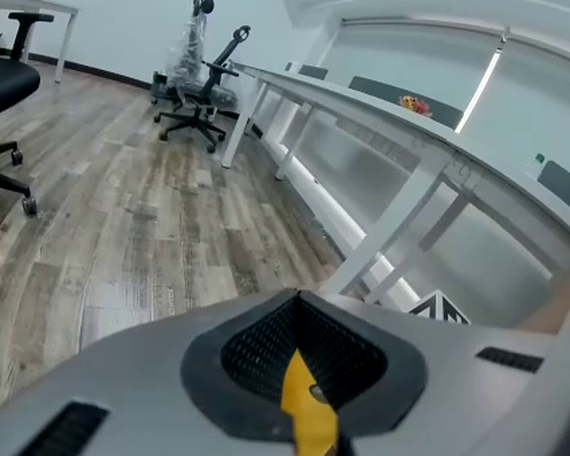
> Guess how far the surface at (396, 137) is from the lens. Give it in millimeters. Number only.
393
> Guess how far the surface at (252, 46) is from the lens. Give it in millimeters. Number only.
2034
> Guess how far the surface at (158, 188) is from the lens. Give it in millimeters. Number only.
923
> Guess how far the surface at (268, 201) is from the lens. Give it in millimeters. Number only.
1351
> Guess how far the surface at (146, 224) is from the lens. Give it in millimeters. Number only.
743
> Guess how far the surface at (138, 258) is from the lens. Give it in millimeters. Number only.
630
